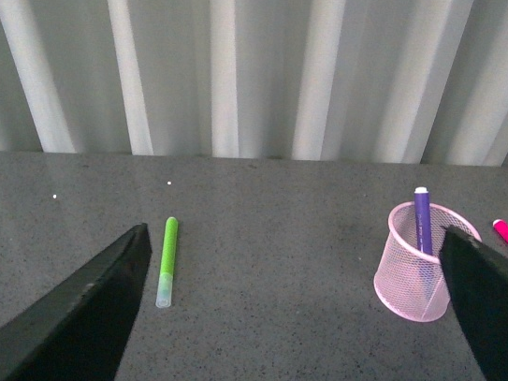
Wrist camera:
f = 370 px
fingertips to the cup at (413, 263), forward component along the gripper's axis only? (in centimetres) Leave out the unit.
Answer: 18.5
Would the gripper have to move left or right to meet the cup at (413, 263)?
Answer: right
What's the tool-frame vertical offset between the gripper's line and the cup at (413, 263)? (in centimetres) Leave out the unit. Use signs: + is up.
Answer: -19.6
